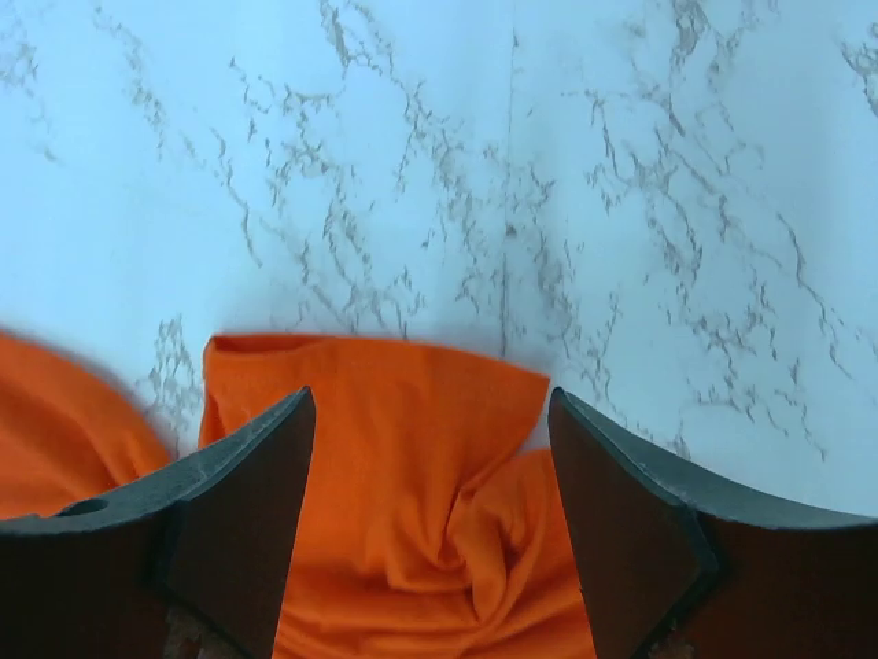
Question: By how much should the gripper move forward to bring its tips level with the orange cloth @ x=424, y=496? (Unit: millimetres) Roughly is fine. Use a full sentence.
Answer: The orange cloth @ x=424, y=496 lies ahead of the gripper tips, along the gripper axis, by 12 mm.

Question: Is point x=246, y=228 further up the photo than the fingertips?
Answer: Yes.

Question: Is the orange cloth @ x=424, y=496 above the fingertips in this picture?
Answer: No.

